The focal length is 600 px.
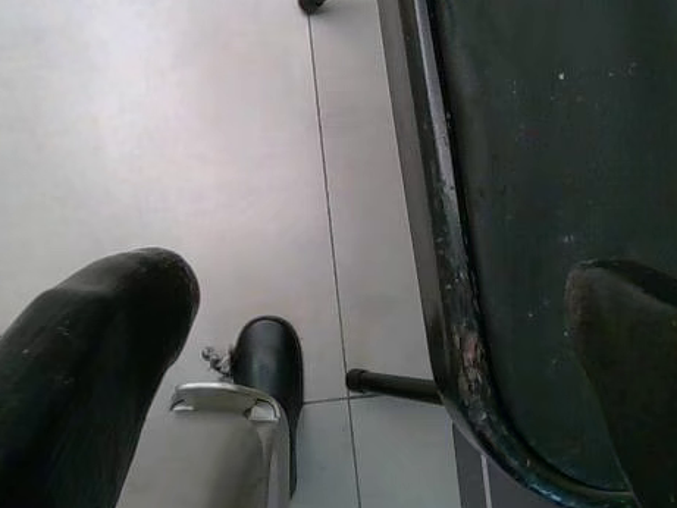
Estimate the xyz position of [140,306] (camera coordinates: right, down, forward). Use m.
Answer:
(-0.028, 0.007, 0.084)

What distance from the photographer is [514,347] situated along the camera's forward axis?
0.190 meters

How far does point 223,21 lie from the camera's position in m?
0.613

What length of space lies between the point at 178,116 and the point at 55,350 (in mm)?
587

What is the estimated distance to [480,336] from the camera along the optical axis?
0.188m

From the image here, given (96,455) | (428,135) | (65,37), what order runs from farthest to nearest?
(65,37)
(428,135)
(96,455)

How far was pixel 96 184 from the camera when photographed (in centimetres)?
61.1

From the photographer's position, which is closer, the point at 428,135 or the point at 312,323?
the point at 428,135

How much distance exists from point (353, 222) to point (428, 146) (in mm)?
443

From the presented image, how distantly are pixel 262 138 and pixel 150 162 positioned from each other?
4.69 inches

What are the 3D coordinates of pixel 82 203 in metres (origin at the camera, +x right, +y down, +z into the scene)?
(-0.266, -0.053, 0.612)

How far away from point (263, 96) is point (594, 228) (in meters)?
0.481

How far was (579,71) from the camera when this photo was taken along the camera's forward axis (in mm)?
198

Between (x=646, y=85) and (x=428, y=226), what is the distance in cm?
9.2

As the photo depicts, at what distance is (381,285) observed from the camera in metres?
0.639

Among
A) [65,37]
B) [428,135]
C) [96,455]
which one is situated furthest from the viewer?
[65,37]

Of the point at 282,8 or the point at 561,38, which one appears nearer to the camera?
the point at 561,38

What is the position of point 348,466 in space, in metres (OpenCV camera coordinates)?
(0.010, 0.219, 0.632)

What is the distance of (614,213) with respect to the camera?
0.646 feet

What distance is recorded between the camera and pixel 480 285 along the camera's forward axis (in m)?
0.190

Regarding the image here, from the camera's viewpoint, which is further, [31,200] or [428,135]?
[31,200]

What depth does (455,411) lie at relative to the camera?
7.58 inches

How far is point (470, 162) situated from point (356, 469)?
0.508m
